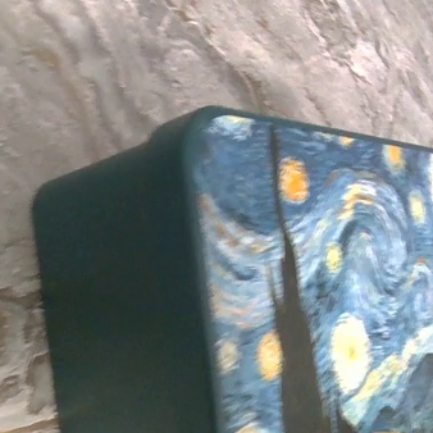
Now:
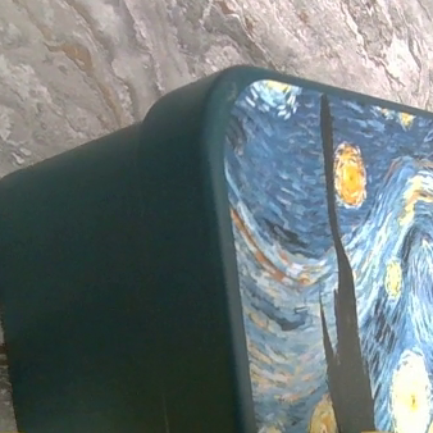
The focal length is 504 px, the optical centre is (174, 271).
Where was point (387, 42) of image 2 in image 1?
[352, 45]
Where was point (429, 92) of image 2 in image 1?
[398, 90]
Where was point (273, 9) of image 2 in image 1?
[232, 16]
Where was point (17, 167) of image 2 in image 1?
out of view
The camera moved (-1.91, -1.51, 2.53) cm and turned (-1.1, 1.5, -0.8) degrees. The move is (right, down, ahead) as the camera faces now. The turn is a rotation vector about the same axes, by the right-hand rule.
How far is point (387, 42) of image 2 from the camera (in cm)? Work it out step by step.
In image 1: (352, 45)
Lens distortion: small
Corrected for the turn = (352, 45) rotated by (1.1, -1.5, 0.8) degrees = (342, 38)
Shift in x = 342 - 387 = -45 px
Pixels from centre = 342 - 174 = 168 px
Depth = (focal length * move right - pixels from centre * move ahead) / shift = (504 * (-1.91) - 168 * 2.53) / (-45) = (-962.64 - 425.04) / (-45) = -1387.68 / (-45) = 30.8 cm
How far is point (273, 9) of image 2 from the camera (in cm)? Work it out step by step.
In image 1: (232, 16)
Lens distortion: small
Corrected for the turn = (232, 16) rotated by (1.1, -1.5, 0.8) degrees = (223, 5)
Shift in x = 223 - 273 = -50 px
Pixels from centre = 223 - 174 = 49 px
Depth = (focal length * move right - pixels from centre * move ahead) / shift = (504 * (-1.91) - 49 * 2.53) / (-50) = (-962.64 - 123.97) / (-50) = -1086.61 / (-50) = 21.7 cm
